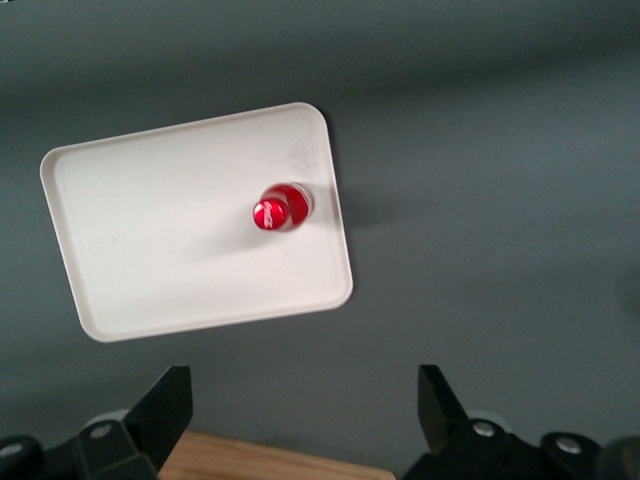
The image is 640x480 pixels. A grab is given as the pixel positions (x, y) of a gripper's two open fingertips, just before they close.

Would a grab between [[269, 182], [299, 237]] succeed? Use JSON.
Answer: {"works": true}

